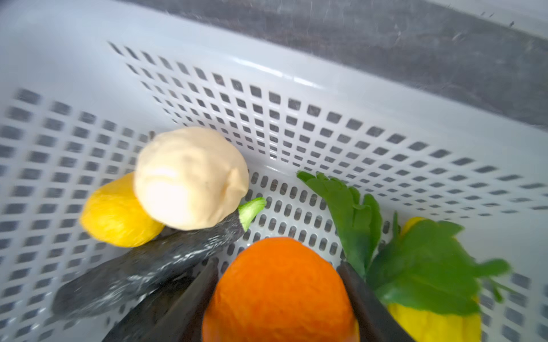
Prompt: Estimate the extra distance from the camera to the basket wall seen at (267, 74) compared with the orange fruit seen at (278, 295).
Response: 2.9 cm.

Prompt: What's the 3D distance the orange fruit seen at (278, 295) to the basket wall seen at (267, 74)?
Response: 8.8 cm.

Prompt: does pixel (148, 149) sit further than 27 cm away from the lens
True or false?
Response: False.

